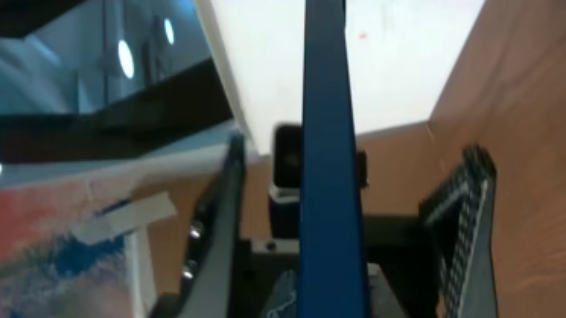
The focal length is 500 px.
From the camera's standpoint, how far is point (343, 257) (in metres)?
0.075

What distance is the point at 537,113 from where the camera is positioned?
0.559 metres

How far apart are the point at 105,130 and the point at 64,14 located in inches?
11.72

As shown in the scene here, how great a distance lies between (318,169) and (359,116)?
840 millimetres

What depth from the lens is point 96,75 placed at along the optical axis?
0.714 meters

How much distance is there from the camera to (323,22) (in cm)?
11.5

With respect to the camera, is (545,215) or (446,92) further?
(446,92)

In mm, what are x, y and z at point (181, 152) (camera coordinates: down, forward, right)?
(-13, 958, -191)

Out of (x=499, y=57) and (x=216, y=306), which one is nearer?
(x=216, y=306)

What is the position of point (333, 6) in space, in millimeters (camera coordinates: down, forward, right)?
(-37, 118, 13)

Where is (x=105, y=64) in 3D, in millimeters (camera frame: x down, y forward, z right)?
(-132, 694, -244)

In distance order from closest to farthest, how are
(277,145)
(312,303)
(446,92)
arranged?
1. (312,303)
2. (277,145)
3. (446,92)

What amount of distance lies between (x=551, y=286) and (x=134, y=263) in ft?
2.160

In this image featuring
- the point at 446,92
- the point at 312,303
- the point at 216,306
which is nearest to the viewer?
the point at 312,303

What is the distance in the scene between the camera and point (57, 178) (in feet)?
3.086

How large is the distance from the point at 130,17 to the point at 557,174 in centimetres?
54.2

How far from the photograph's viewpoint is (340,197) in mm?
82

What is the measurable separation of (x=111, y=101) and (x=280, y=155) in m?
0.576

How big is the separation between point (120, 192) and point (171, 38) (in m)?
0.381

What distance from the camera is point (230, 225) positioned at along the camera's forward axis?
0.211m

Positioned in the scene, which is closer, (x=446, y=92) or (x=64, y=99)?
(x=64, y=99)

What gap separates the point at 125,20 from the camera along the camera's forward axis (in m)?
0.615

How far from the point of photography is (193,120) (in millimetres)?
879
